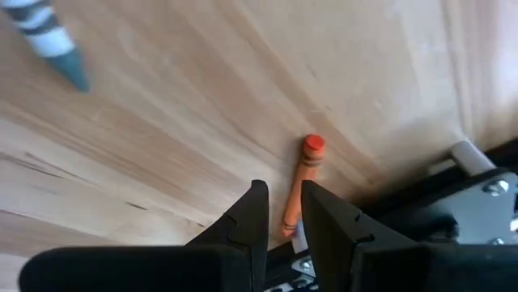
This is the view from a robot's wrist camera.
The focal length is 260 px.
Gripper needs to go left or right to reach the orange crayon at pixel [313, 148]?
Right.
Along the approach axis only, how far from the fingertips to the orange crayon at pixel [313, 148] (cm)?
1.3 cm.
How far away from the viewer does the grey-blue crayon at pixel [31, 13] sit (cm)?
6.0 cm.
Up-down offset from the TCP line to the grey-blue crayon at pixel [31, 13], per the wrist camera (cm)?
Up 6.3 cm.
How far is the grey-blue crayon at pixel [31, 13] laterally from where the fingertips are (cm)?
Left 6.4 cm.
